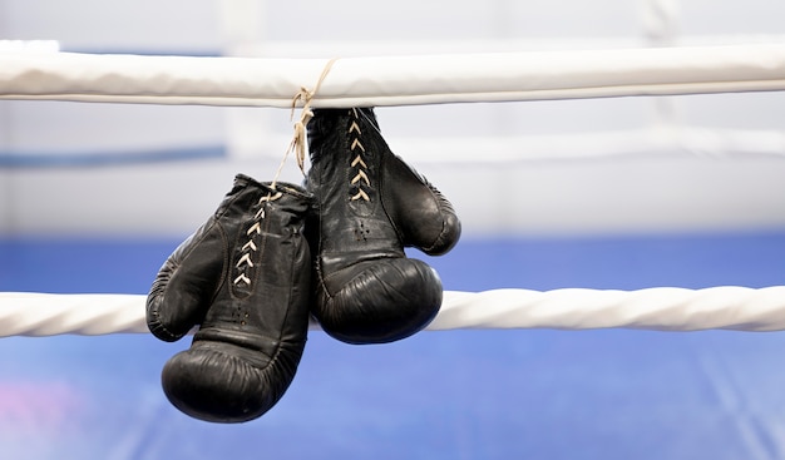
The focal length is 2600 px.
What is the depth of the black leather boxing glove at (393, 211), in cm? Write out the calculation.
Opposite edges: (371, 108), (384, 343)
True size ≈ 26.9 cm
Size in the image = sqrt((384 - 371)^2 + (343 - 108)^2) = 235 px
Depth = focal length * true size / size in the image = 2600 * 26.9 / 235 = 297.6 cm
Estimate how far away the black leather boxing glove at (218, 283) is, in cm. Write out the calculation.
Opposite edges: (240, 173), (223, 423)
True size ≈ 28.1 cm
Size in the image = sqrt((240 - 223)^2 + (423 - 173)^2) = 251 px
Depth = focal length * true size / size in the image = 2600 * 28.1 / 251 = 291.1 cm
